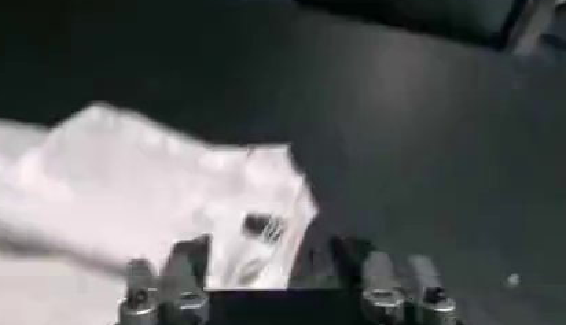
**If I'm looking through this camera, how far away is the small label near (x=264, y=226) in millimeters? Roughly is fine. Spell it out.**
three hundred six millimetres

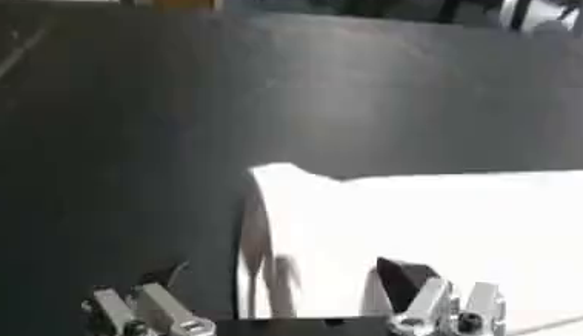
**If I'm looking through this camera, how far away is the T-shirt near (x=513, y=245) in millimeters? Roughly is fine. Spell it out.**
two hundred seventy-two millimetres

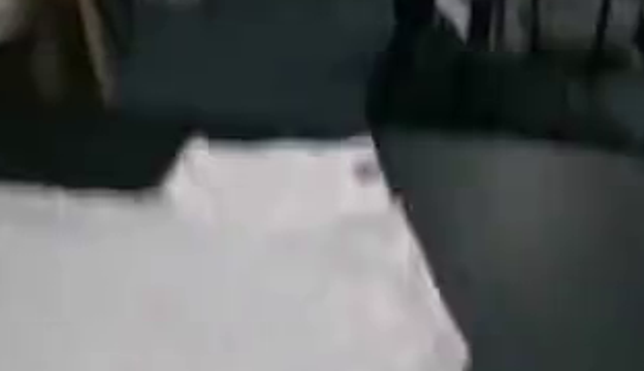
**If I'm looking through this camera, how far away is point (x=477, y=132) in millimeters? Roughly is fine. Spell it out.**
one thousand six hundred seventy-five millimetres

